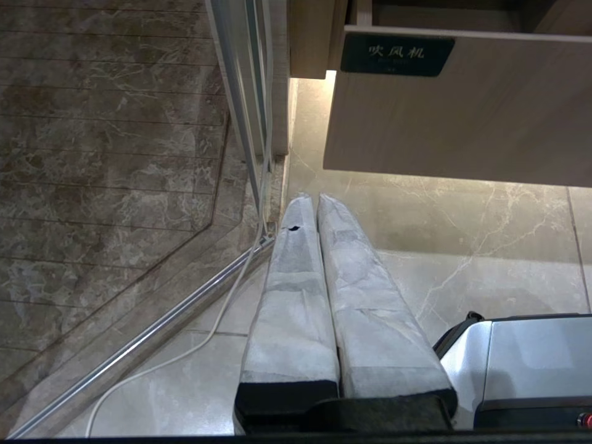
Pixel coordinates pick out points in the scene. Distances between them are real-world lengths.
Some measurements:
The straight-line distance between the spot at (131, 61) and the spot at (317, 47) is 463 mm.
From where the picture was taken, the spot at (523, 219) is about 715 mm away.
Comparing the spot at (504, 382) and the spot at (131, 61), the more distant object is the spot at (131, 61).
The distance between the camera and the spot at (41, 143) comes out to 725 mm.
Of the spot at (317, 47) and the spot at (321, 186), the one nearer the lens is the spot at (317, 47).
